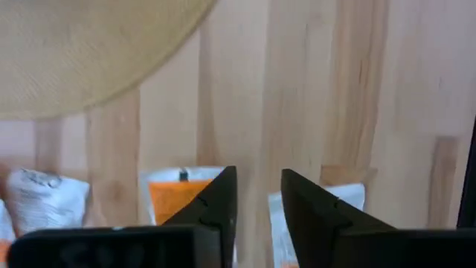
- the orange-and-white sachet @ column 175, row 197 offset from gripper (L/R) (cm; use signs: + is right): -6
- viewer distance to the orange-and-white sachet @ column 175, row 197 (cm): 18
- Up or down in image to aim the fingers at the orange-and-white sachet @ column 175, row 197: down
